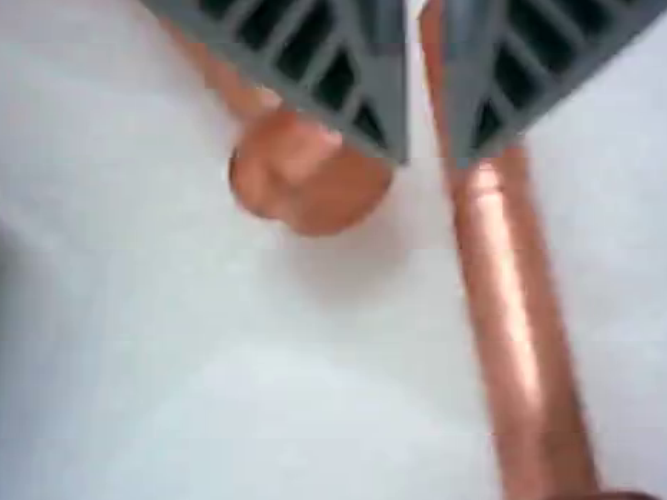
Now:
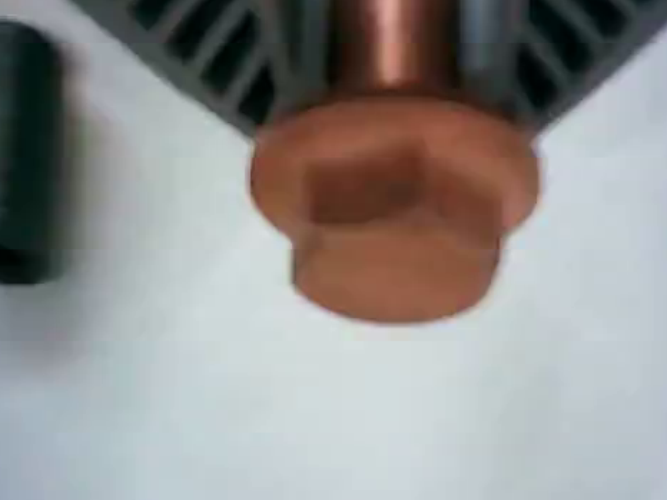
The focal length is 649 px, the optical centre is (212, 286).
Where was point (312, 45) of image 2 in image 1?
moved
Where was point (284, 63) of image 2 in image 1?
moved
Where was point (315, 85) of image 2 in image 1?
moved
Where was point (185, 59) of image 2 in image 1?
on the gripper
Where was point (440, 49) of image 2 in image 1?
moved
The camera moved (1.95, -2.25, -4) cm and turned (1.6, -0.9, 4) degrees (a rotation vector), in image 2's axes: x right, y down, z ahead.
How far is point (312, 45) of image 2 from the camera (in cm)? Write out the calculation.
Match in image 1: it moved, so can't triangulate
Depth ≈ 8.0 cm
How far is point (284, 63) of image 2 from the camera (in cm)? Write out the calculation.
Match in image 1: it moved, so can't triangulate
Depth ≈ 7.9 cm
